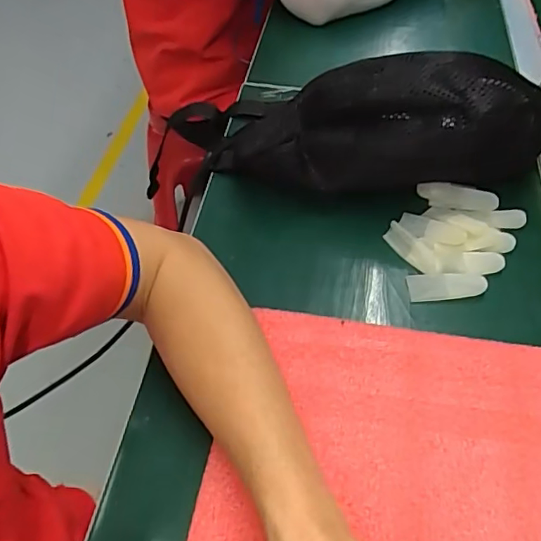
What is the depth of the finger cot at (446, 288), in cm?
39.1
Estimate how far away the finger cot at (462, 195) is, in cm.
45.2
